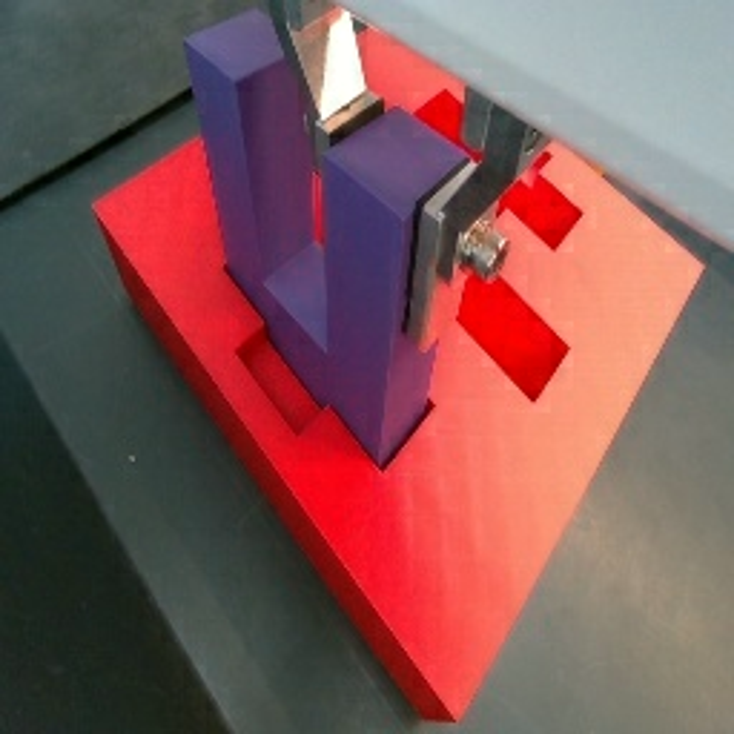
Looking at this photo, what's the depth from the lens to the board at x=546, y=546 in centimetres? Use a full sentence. The distance from the camera to the board at x=546, y=546 comes out to 17.4 cm.
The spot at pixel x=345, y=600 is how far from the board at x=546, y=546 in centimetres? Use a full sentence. The board at x=546, y=546 and the spot at pixel x=345, y=600 are 8.4 cm apart.
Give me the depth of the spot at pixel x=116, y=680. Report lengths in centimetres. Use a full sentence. Seen from the camera, the spot at pixel x=116, y=680 lies at a depth of 14.7 cm.
